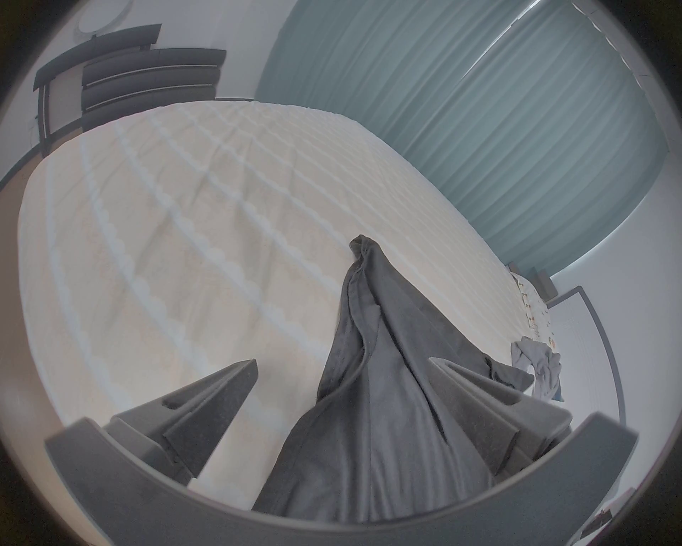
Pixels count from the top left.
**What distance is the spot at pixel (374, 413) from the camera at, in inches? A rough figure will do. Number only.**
6

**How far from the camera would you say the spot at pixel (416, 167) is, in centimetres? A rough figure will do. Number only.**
122

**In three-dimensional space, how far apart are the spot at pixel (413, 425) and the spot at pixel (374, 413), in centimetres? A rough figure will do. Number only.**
6

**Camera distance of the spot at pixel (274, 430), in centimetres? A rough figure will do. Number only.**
11

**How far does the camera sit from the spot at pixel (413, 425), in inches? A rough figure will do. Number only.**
7

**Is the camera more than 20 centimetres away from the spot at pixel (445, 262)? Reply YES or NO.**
YES

